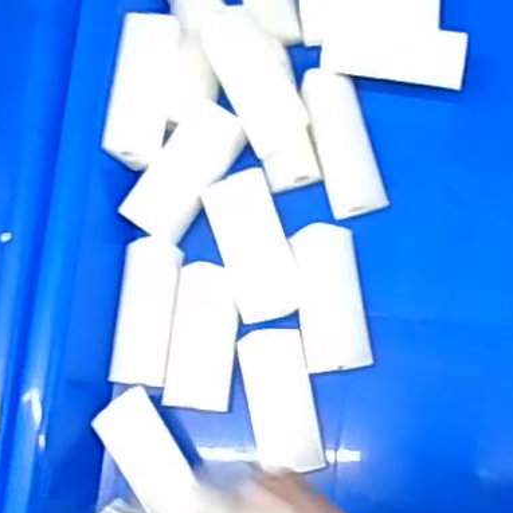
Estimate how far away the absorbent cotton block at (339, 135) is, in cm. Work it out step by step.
Endpoints: (318, 67), (363, 215)
Actual span ≈ 5.0 cm
Span in the image = √((363 − 318)² + (215 − 67)²) = 155 px
Focal length ≈ 850 px
Distance = focal length × actual span ÷ span in the image = 850 × 5.0 ÷ 155 = 27.4 cm
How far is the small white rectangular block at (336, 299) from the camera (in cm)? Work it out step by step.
Endpoints: (316, 224), (342, 371)
Actual span ≈ 4.8 cm
Span in the image = √((342 − 316)² + (371 − 224)²) = 149 px
Distance = focal length × actual span ÷ span in the image = 850 × 4.8 ÷ 149 = 27.4 cm
